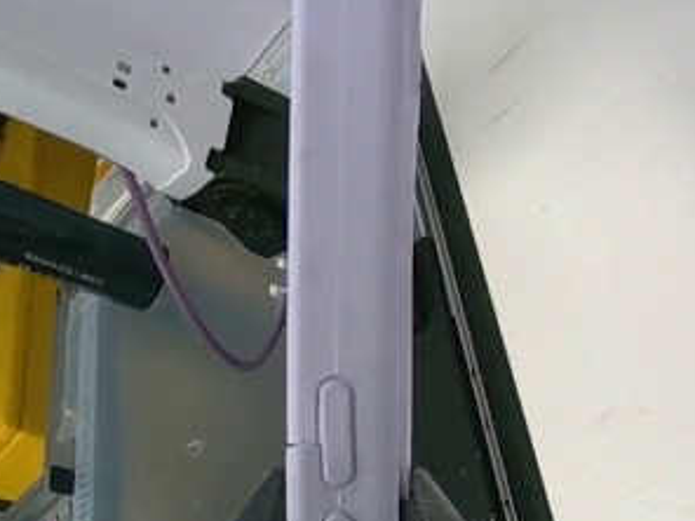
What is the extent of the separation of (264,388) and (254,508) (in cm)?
57.3

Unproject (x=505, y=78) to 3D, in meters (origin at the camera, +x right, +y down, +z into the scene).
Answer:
(0.100, -0.112, 0.589)

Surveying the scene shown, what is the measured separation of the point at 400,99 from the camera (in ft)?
0.311

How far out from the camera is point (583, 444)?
0.438 m

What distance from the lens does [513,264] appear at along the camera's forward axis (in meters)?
0.522

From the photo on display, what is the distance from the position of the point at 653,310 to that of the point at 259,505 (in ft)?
1.169

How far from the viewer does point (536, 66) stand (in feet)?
1.871

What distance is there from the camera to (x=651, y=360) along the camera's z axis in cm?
42.5

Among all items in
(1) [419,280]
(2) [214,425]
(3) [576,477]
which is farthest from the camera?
(2) [214,425]

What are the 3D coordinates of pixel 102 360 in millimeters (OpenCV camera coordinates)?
(-254, 104, 943)

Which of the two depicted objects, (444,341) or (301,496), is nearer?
(301,496)

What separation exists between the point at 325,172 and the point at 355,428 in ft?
0.086

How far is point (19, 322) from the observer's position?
2.514m

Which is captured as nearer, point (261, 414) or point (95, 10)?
point (261, 414)

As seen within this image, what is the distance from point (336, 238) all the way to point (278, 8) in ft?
2.585

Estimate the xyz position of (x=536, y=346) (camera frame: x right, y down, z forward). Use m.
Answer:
(0.101, 0.046, 0.486)

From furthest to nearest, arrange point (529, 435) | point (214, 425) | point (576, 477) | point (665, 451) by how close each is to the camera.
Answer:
point (214, 425), point (529, 435), point (576, 477), point (665, 451)

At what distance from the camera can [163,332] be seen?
2.802 feet

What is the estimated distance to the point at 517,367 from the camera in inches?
19.33

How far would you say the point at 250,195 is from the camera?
0.570 m

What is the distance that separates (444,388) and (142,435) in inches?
15.13

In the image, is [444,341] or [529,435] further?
[444,341]

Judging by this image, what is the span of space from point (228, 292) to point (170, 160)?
0.855 feet
